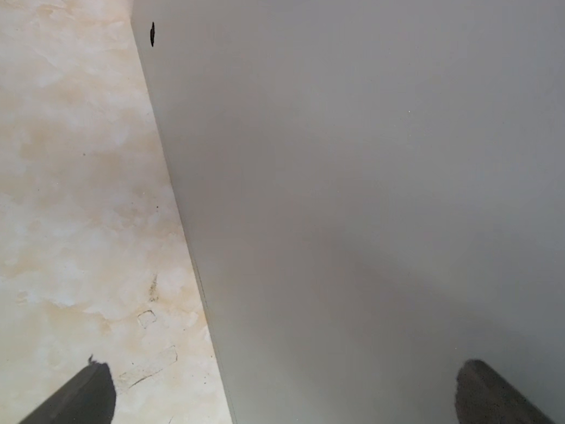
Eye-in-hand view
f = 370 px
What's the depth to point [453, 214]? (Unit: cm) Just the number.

10.5

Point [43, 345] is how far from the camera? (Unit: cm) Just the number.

28.0

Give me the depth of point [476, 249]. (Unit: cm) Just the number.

10.2

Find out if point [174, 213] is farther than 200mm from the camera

yes

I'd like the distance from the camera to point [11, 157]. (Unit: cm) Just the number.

30.6

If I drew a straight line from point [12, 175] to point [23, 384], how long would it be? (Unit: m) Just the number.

0.152

